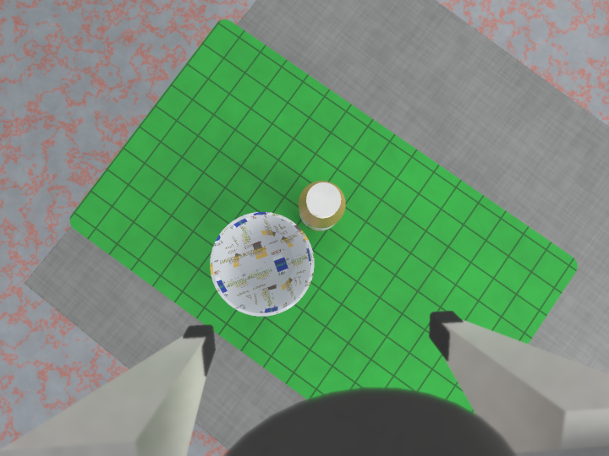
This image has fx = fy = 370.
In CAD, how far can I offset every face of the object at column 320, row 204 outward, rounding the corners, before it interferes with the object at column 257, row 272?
0.008 m

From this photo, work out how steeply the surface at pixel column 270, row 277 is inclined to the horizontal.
0°

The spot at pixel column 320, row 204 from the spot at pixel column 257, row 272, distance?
0.130 m

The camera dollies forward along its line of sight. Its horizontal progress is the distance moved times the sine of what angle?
4°

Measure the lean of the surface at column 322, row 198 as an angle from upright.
90°

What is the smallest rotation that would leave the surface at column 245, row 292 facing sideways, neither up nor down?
33°

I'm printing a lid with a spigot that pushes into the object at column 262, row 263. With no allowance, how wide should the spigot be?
0.098 m

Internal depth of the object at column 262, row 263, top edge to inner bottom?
0.042 m

